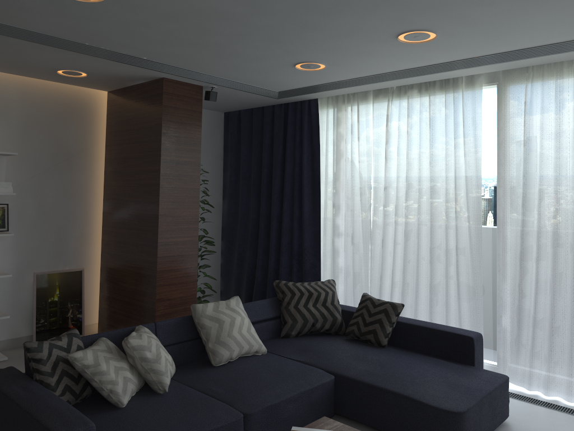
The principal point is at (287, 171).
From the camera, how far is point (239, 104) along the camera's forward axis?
5812 millimetres

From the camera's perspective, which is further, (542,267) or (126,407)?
(542,267)

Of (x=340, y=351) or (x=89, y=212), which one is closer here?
(x=340, y=351)

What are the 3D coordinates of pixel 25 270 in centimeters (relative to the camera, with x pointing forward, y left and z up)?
(474, 250, -95)

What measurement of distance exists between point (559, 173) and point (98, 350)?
3.43 metres

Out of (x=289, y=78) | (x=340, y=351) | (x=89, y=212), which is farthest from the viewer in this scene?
(x=89, y=212)

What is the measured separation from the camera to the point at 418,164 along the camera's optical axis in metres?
4.65

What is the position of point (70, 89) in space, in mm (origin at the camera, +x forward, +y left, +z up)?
(5085, 2225, 839)

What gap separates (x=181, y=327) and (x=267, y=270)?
242cm

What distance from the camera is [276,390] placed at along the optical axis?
118 inches

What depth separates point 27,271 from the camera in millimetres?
4745

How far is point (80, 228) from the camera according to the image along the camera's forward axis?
5.14m

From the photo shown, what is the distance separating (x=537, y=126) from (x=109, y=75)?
3709 millimetres

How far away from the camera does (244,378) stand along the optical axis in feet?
10.3

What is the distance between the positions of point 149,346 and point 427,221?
275 centimetres

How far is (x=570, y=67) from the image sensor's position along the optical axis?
12.5ft

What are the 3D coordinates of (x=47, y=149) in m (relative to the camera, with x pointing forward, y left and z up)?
(4.90, 2.37, 0.21)

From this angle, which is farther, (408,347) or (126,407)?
(408,347)

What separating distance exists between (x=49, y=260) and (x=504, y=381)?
4158 mm

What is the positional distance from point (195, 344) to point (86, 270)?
2192 mm

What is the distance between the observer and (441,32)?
3.17m

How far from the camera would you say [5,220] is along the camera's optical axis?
4586mm

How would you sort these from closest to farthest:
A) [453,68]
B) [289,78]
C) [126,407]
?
[126,407]
[453,68]
[289,78]
